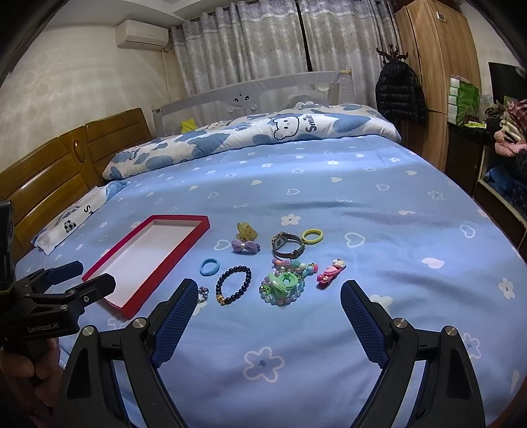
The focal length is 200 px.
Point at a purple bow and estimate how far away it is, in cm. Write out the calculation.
Pixel: (238, 246)
Edges: (231, 245), (260, 247)
Span in pixels = √((260 - 231)² + (247 - 245)²) = 29 px
Actual span ≈ 5.1 cm
Depth = focal length · actual span / span in pixels = 200 · 5.1 / 29 = 35.2 cm
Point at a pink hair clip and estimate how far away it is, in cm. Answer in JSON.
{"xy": [337, 266], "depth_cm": 28.2}
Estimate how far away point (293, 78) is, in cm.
131.9
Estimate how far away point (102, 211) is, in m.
0.762
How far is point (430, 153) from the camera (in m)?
1.465
